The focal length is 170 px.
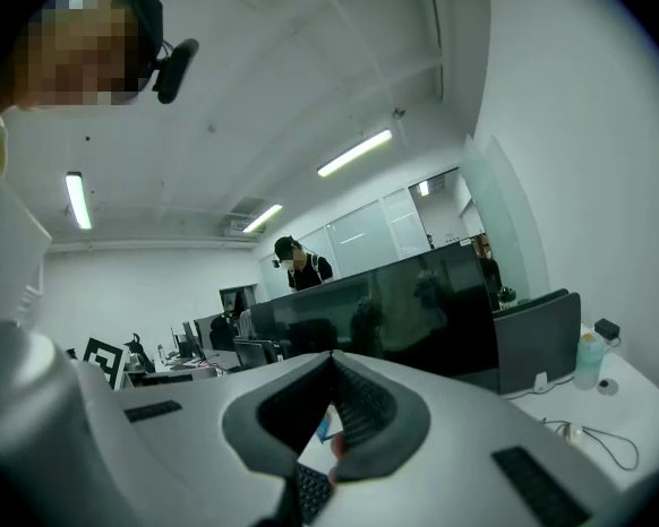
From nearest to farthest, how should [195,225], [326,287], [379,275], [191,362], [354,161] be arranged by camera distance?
[379,275], [326,287], [191,362], [354,161], [195,225]

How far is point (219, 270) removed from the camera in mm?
3738

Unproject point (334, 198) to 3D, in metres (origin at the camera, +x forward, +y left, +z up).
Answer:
(3.185, -0.095, 1.263)

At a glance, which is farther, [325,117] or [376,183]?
[376,183]

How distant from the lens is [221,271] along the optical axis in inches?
149.21

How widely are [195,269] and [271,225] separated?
6.807ft

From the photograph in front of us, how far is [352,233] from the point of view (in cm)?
308.7

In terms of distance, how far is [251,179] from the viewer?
285.0 centimetres

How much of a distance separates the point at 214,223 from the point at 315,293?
4.49 meters

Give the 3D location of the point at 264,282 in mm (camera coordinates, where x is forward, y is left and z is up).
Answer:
(4513, 1793, -510)

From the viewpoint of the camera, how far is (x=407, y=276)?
35.0 centimetres

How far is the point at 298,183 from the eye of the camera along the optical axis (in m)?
3.56

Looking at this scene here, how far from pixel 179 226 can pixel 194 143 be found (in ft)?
6.80

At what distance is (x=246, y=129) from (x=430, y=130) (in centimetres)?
287.8

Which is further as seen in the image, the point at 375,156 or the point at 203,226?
the point at 203,226

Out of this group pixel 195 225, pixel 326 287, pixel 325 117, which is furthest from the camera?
pixel 195 225

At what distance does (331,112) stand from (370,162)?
3.636 feet

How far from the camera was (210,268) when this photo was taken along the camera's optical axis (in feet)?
11.69

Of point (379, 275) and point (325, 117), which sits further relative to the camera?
point (325, 117)

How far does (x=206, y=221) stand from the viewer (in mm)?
3591

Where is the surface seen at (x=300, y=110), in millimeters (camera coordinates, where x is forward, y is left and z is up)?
(1963, 423, 2208)

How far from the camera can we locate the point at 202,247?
3399mm

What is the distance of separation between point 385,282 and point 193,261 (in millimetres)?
4286
